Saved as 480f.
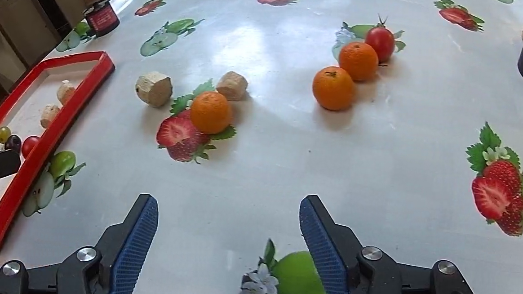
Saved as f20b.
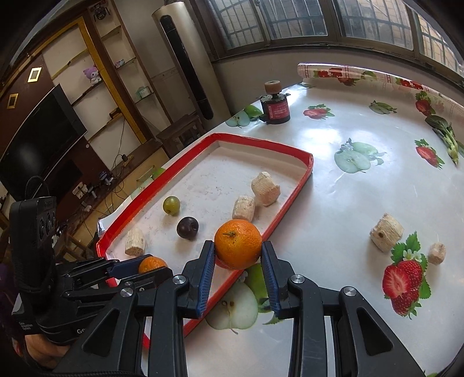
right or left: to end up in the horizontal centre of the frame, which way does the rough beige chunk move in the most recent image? Left.
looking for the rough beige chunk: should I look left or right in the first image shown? Left.
